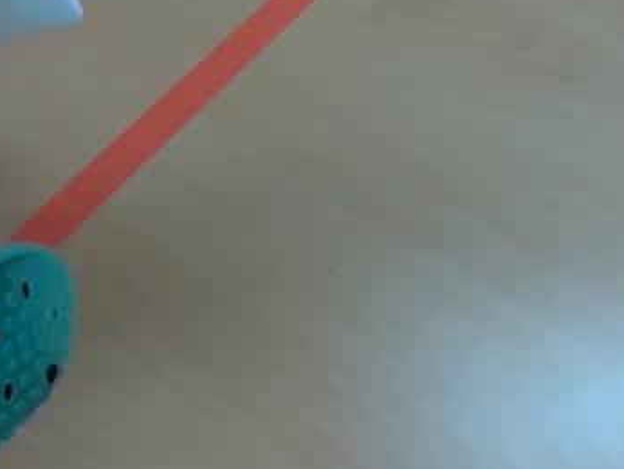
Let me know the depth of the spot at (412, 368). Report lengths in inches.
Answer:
12.0 inches
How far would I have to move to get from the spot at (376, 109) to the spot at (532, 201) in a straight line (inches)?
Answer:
3.8 inches
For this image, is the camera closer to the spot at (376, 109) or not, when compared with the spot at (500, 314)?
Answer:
No
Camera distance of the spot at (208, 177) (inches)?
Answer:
13.9 inches
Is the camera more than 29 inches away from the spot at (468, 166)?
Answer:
No
